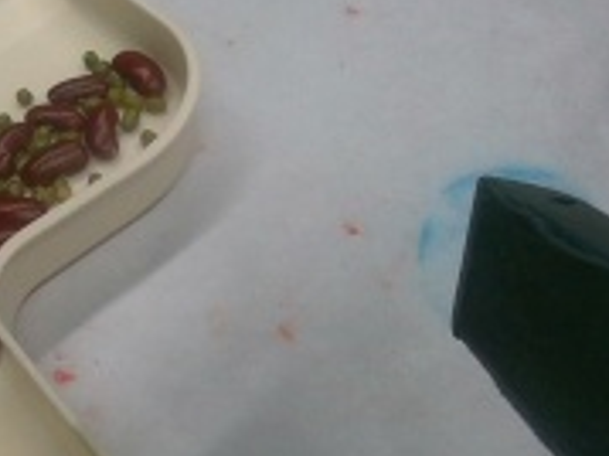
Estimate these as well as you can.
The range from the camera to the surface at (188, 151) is 6.7 in.
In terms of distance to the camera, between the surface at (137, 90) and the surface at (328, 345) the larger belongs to the surface at (137, 90).
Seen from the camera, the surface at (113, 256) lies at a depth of 6.3 in.
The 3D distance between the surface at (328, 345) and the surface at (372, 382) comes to 0.4 in.
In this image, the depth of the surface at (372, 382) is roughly 5.7 in.
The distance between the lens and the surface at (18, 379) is 5.5 in.
